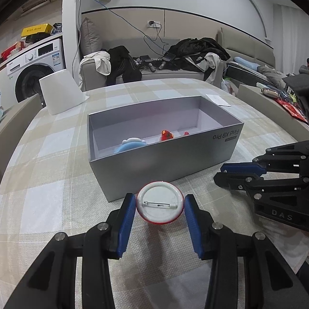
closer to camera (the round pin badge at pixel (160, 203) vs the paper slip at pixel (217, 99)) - the round pin badge
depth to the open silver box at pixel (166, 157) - 143 millimetres
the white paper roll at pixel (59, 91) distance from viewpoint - 324 millimetres
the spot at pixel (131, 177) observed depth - 144 millimetres
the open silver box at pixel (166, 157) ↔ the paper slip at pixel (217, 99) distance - 358 millimetres
